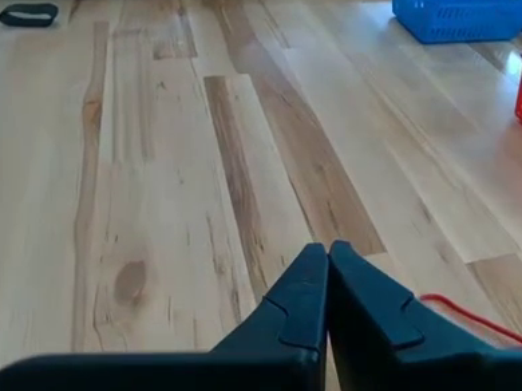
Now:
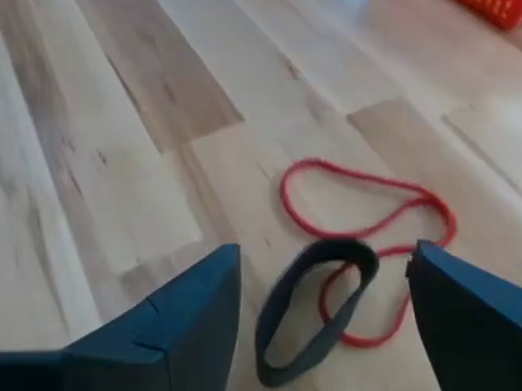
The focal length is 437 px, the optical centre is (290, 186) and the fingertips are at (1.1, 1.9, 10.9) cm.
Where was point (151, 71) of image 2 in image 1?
[321, 197]
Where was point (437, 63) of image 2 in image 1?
out of view
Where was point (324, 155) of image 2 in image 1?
[447, 294]
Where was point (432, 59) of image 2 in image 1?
out of view
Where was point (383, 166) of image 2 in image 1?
[494, 313]
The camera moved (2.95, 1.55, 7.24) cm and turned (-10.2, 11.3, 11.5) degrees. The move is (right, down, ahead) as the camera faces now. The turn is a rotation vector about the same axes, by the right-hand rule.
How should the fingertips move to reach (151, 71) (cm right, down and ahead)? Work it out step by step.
In image 1: (321, 197)
Lens distortion: small
Corrected for the turn = (321, 197) rotated by (10.2, -11.3, -11.5) degrees = (228, 121)
Parallax in x = 228 − 151 = 77 px
Pixels from centre = 228 − 290 = -62 px
Depth = (focal length × move right − pixels from centre × move ahead) / parallax = (437 × 2.95 − (-62) × 7.24) / 77 = (1289.15 − (-448.88)) / 77 = 1738.03 / 77 = 22.6 cm
Right of the camera = (x − centre x) × depth / focal length = (151 − 290) × 22.6 / 437 = -7.2 cm
Down from the camera = (y − centre y) × depth / focal length = (71 − 186) × 22.6 / 437 = -5.9 cm
Offset = (right, down, depth) − fingertips = (-7.2, -5.9, 22.6) − (1.1, 1.9, 10.9) = (-8.3, -7.8, 11.7) cm
Would closing now pinch that exact spot? no
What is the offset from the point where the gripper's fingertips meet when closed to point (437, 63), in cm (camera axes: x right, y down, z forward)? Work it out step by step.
In image 1: out of view, so can't triangulate
Depth ≈ 25.0 cm
Right of the camera = (x − centre x) × depth / focal length = (437 − 290) × 25.0 / 437 = 8.4 cm
Down from the camera = (y − centre y) × depth / focal length = (63 − 186) × 25.0 / 437 = -7.0 cm
Offset = (right, down, depth) − fingertips = (8.4, -7.0, 25.0) − (1.1, 1.9, 10.9) = (7.3, -8.9, 14.1) cm
Would closing now pinch that exact spot? no
